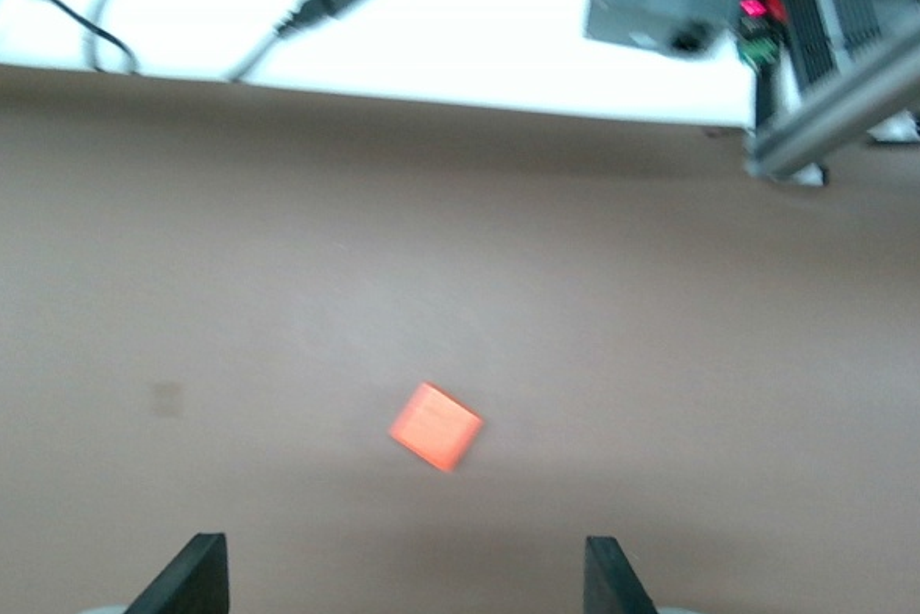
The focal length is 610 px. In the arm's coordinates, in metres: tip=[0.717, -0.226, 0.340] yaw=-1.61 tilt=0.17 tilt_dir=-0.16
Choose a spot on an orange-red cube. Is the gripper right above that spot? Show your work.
Orange-red cube: at (432, 426)
Where the gripper would land: (426, 434)
Gap right in the picture ≈ 0.005 m
Gap up in the picture ≈ 0.005 m
Picture right, in the arm's axes = (cos(yaw), sin(yaw)) = (cos(-1.61), sin(-1.61)) = (-0.039, -0.999)
Picture up, in the arm's axes = (-sin(yaw), cos(yaw)) = (0.999, -0.039)
Move = gap right × picture right + gap up × picture up = 0.005 × (-0.039, -0.999) + 0.005 × (0.999, -0.039) = (0.005, -0.005) m
Target = tip + move = (0.717, -0.226) + (0.005, -0.005) = (0.722, -0.231) m
Length of the move = √(0.005² + (-0.005)²) = 0.007 m
Lined up (within 0.02 m)? 0.007 < 0.02, so yes
